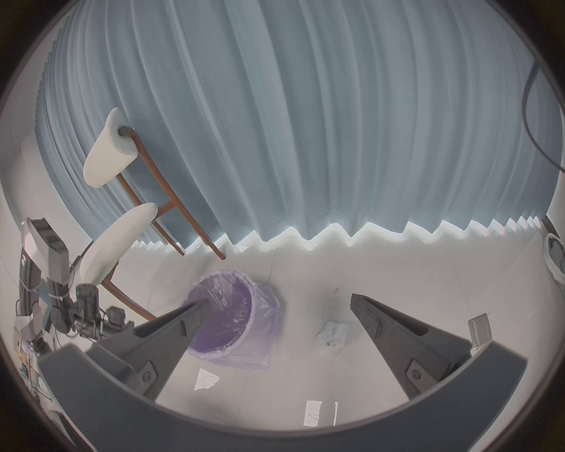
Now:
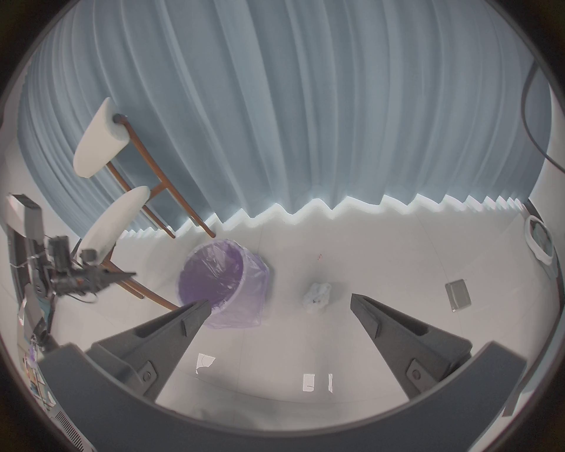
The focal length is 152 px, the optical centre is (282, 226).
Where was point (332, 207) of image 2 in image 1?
[351, 234]
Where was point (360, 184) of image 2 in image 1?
[382, 210]
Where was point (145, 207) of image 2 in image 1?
[154, 222]
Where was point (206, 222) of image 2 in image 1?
[215, 242]
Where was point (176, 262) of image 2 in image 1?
[182, 281]
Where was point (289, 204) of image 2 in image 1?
[304, 229]
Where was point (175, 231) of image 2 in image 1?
[184, 248]
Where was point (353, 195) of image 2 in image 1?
[375, 221]
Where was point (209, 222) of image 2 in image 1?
[219, 243]
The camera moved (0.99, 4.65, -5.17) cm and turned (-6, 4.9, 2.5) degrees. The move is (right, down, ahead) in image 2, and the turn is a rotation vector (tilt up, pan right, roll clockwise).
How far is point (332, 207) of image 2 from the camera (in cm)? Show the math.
In image 1: (351, 234)
Lens distortion: small
With the camera's turn undone = (351, 234) rotated by (6, -4.9, -2.5) degrees = (336, 215)
Disparity in y = 215 - 207 = 8 px, too small to triangulate
Estimated depth: about 71.6 cm
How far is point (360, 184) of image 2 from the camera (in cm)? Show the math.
In image 1: (382, 210)
Lens distortion: too large to triangulate
Estimated depth: about 65.1 cm
